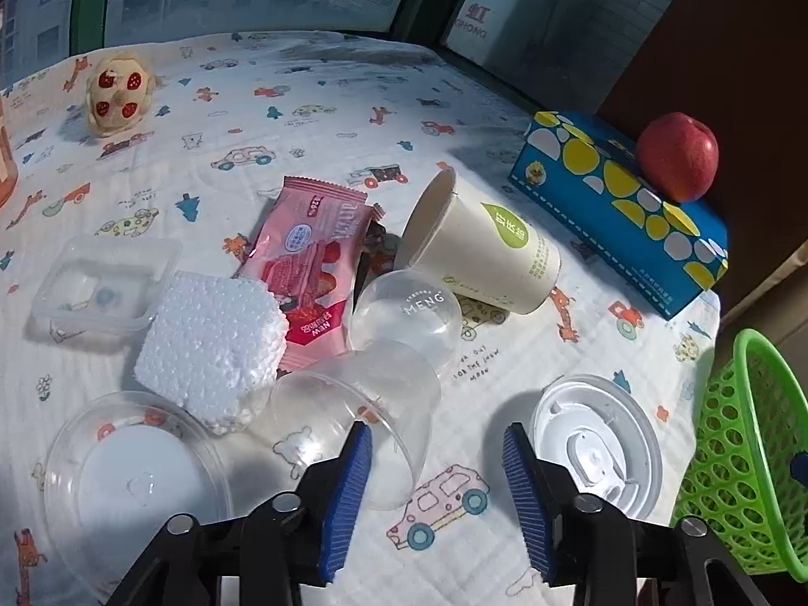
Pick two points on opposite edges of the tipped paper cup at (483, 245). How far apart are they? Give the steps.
True size ≈ 5.5 cm
Edge pixels: (463, 295), (501, 205)
Size in the image = √((501 − 463)² + (295 − 205)²) = 98 px
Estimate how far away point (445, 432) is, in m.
0.181
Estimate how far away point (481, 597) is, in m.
0.136
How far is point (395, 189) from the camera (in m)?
0.278
